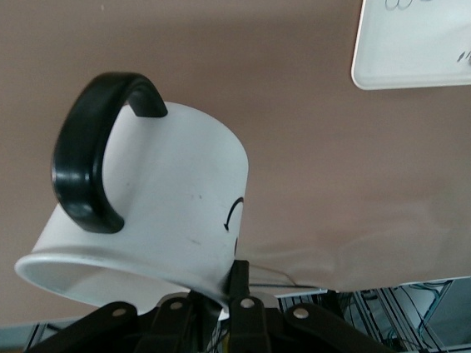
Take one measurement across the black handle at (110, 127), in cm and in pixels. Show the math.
Actual span ≈ 5.3 cm
Edge pixels: (74, 221), (132, 72)
Span in pixels = √((132 − 74)² + (221 − 72)²) = 160 px
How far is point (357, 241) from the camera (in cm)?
75.6
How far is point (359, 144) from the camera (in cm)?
60.3
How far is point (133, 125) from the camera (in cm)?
14.1
